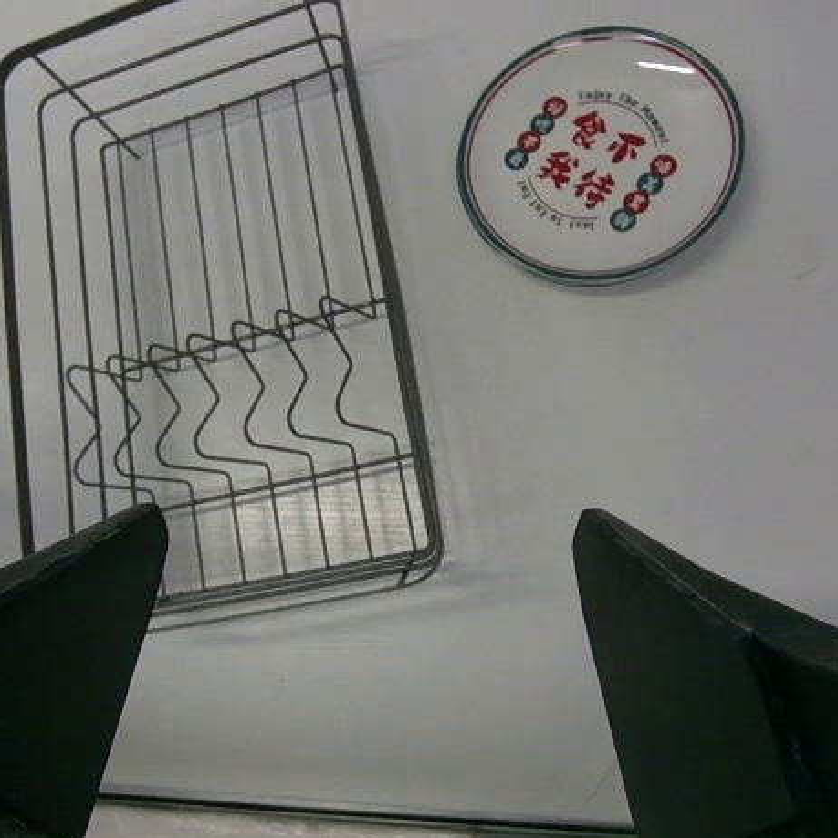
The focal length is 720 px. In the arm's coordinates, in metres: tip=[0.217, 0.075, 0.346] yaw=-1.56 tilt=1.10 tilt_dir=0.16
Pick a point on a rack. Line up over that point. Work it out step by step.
Rack: at (389, 307)
Spot straight below the gripper: (528, 564)
Error right in the image ≈ -0.089 m
Error up in the image ≈ 0.177 m
Image right, in the arm's axes = (cos(yaw), sin(yaw)) = (cos(-1.56), sin(-1.56)) = (0.011, -1.000)
Image up, in the arm's axes = (-sin(yaw), cos(yaw)) = (1.000, 0.011)
Move = error right × image right + error up × image up = -0.089 × (0.011, -1.000) + 0.177 × (1.000, 0.011) = (0.176, 0.091) m
Goal = tip + move = (0.217, 0.075) + (0.176, 0.091) = (0.393, 0.166) m
Length of the move = √(0.176² + 0.091²) = 0.198 m
Lined up before the move (within 0.02 m)? 0.198 ≥ 0.02, so no
